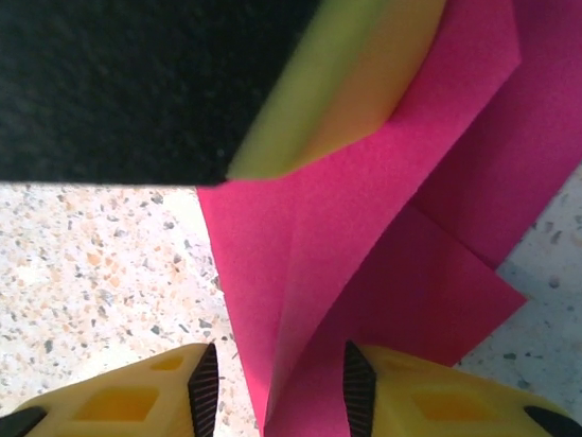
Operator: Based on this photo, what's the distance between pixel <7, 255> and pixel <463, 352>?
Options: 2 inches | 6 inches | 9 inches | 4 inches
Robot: 6 inches
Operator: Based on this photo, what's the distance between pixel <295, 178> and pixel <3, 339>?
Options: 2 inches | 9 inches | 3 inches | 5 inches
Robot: 5 inches
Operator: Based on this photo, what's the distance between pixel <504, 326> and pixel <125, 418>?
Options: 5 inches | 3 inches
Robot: 3 inches
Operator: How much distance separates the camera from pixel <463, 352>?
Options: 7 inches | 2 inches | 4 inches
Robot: 4 inches
